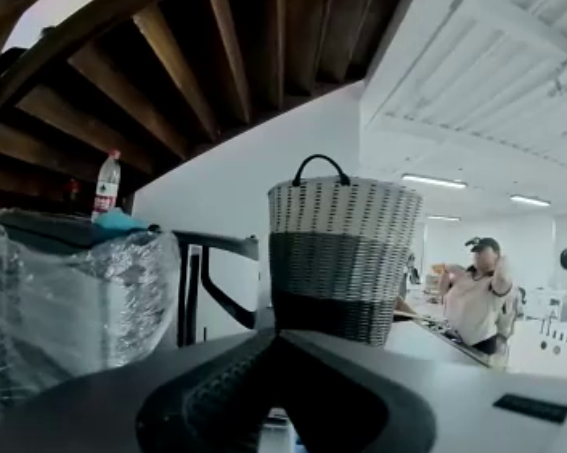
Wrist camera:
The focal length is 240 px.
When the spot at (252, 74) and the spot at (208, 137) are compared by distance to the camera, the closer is the spot at (252, 74).
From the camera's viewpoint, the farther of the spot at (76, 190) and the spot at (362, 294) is the spot at (76, 190).
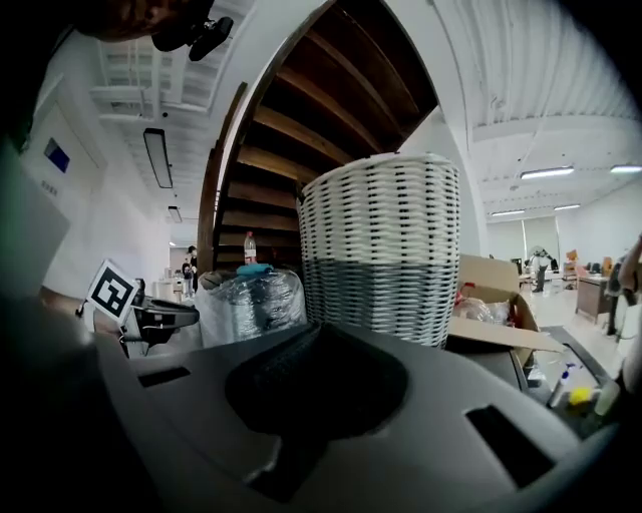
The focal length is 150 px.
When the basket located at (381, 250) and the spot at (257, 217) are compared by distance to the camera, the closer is the basket located at (381, 250).
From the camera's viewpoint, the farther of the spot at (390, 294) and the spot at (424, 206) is the spot at (390, 294).
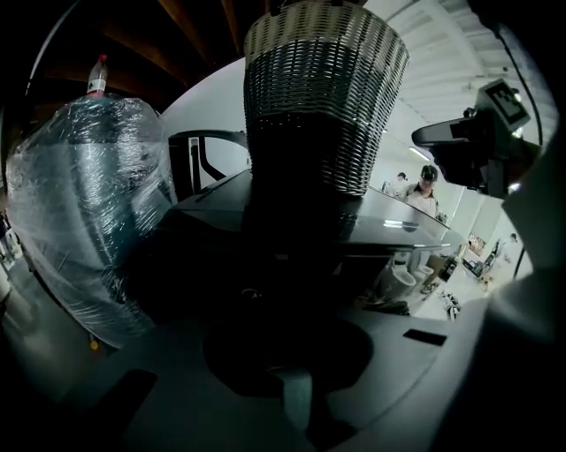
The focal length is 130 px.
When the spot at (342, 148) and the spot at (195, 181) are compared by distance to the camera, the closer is the spot at (342, 148).
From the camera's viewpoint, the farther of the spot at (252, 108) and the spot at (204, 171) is the spot at (204, 171).
